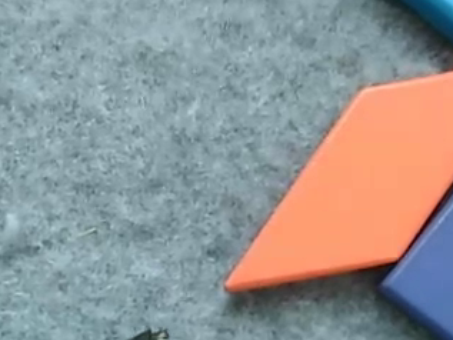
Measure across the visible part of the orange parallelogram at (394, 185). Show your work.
Physical span ≈ 2.5 cm
Opposite edges: (326, 137), (432, 212)
Span in pixels = √((432 - 326)² + (212 - 137)²) = 130 px
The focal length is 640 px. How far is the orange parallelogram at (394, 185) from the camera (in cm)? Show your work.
Depth = focal length · physical span / span in pixels = 640 · 2.5 / 130 = 12.3 cm
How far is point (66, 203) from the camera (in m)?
0.141
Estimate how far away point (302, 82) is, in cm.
13.9
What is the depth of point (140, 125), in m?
0.141
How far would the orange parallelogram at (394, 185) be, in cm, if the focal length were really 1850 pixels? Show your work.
Depth = focal length · physical span / span in pixels = 1850 · 2.5 / 130 = 35.6 cm
